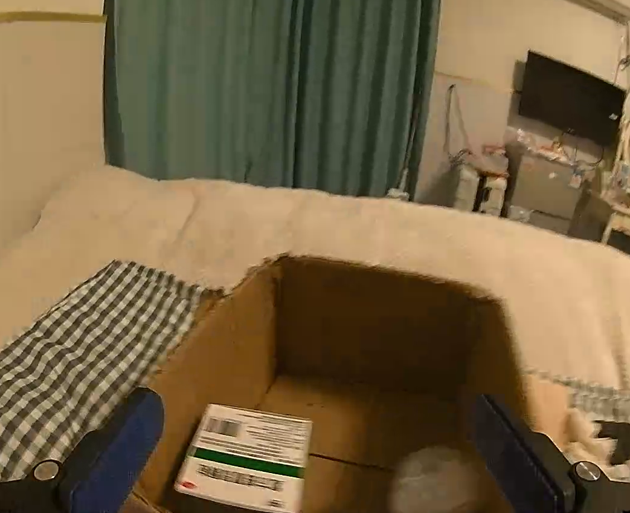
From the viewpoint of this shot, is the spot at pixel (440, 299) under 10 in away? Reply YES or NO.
NO.
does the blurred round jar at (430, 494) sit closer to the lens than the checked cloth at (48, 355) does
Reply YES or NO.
YES.
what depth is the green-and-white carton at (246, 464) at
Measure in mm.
That's 201 mm.
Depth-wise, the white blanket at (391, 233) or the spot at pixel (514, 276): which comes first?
Pretty sure it's the spot at pixel (514, 276).
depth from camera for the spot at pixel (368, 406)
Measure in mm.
355 mm or so.
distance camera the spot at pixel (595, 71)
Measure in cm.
Around 160.2 cm.
